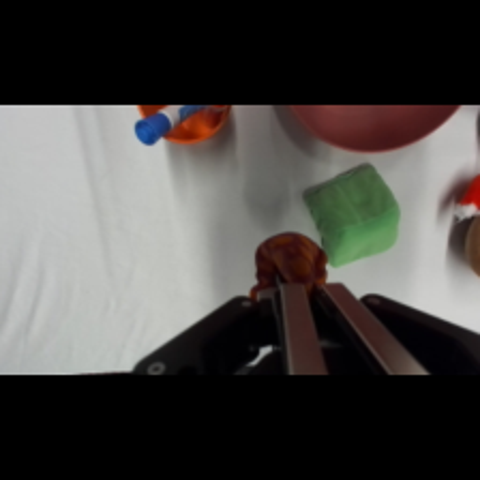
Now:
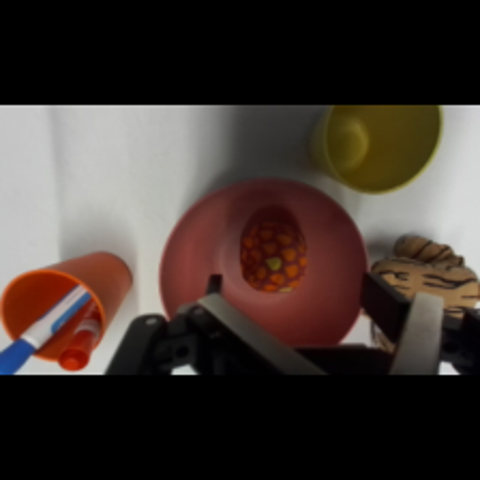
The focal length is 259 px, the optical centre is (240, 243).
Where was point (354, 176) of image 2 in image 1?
out of view
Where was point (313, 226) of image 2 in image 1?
out of view
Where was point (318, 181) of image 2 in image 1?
out of view
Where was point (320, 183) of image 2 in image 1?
out of view
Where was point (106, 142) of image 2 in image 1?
out of view
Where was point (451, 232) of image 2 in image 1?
out of view
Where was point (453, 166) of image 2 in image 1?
out of view
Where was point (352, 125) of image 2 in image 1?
out of view
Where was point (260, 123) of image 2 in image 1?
out of view
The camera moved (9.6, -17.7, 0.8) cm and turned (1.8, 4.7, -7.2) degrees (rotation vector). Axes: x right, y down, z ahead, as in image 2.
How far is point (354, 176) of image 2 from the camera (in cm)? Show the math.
Match in image 1: out of view, so can't triangulate
Depth by eye ≈ 23.4 cm
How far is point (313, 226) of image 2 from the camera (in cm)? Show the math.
Match in image 1: out of view, so can't triangulate
Depth by eye ≈ 24.5 cm
